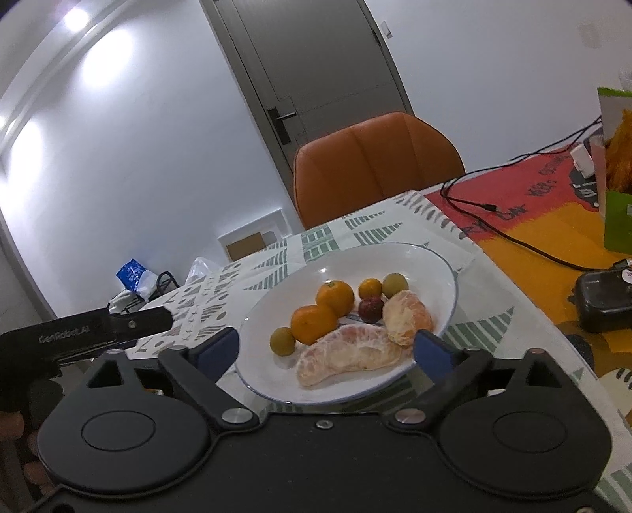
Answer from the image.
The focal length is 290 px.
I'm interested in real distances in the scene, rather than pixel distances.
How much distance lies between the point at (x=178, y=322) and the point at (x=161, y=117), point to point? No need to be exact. Approximately 63 inches.
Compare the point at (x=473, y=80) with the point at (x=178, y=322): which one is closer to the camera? It looks like the point at (x=178, y=322) is nearer.
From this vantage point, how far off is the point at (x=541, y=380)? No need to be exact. Its depth is about 3 inches.
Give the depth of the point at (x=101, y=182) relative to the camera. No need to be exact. The camera is 62 inches from the point at (x=101, y=182).
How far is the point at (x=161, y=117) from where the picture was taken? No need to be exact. Around 58 inches.
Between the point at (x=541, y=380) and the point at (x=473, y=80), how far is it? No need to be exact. It comes to 46 inches.
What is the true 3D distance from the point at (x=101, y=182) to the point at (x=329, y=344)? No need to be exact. It comes to 85 inches.
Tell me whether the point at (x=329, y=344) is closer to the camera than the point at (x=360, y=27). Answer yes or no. Yes
